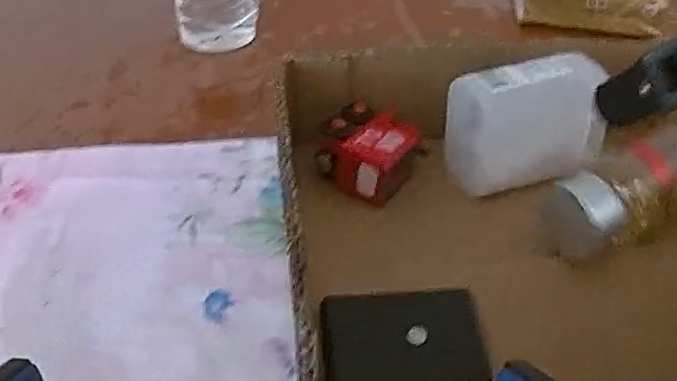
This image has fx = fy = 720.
If you subtract the horizontal image position of the red toy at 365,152 from that of the white bottle at 520,122, measured from the left edge, is the result positive?
A: yes B: no
Answer:
A
Swiping on a touchscreen showing this image from the white bottle at 520,122 straight over to the red toy, would the swipe go right or left?
A: right B: left
Answer:
B
